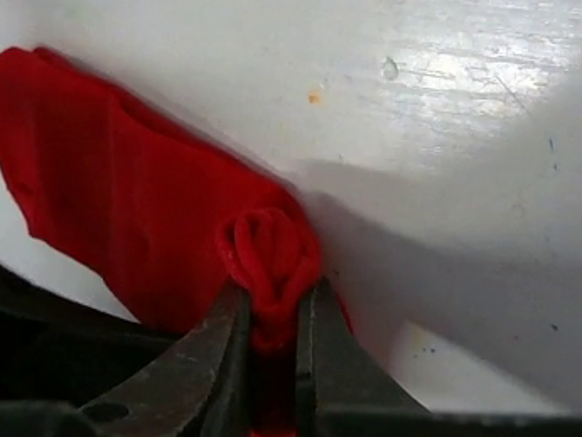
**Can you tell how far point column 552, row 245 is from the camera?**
4.4 inches

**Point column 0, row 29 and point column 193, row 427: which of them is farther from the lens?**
Point column 0, row 29

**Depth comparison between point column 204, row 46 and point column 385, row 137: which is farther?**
Point column 204, row 46

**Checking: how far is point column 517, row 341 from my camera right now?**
5.0 inches

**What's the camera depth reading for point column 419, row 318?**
5.6 inches

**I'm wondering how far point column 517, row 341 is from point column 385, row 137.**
1.8 inches

